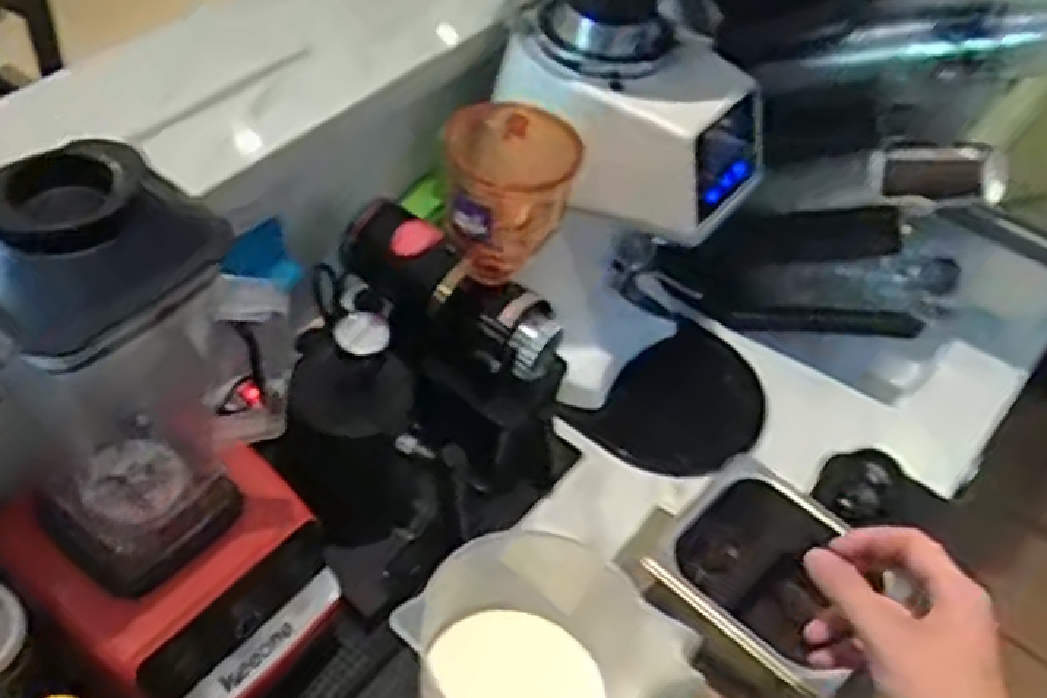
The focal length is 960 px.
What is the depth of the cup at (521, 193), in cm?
75.0
